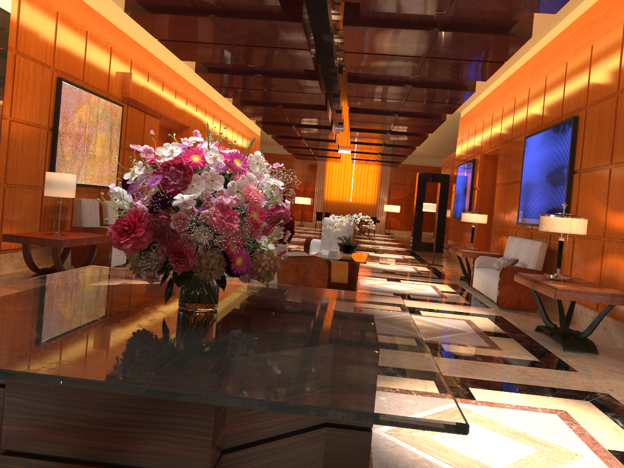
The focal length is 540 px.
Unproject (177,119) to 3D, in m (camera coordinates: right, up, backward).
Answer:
(-2.94, 2.03, -11.78)

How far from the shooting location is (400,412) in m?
1.11

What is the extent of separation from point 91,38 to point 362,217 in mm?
4882

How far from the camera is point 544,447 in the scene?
111 inches

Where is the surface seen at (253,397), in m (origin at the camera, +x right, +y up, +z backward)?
(-0.12, -0.39, -1.13)

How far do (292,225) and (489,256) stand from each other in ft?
24.4

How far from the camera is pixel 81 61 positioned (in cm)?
791

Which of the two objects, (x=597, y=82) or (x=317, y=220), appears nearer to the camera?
(x=597, y=82)

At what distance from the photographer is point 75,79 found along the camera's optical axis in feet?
25.7

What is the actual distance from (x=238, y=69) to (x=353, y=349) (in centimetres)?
835

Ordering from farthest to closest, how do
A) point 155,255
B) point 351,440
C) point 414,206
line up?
point 414,206, point 155,255, point 351,440

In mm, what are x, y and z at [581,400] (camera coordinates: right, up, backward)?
(1816, -1271, -3645)

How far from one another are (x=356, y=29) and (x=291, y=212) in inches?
899

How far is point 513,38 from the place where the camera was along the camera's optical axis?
626cm

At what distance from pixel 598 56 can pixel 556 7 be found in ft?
5.23

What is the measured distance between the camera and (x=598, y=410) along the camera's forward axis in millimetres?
3479

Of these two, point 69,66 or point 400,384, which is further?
point 69,66

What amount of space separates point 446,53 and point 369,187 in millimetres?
21662

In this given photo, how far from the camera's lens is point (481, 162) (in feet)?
40.2

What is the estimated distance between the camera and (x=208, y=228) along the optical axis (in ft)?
5.68

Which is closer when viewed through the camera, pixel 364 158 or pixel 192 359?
pixel 192 359

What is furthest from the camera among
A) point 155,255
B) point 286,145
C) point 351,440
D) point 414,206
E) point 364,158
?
point 364,158

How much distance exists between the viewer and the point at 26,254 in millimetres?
6125
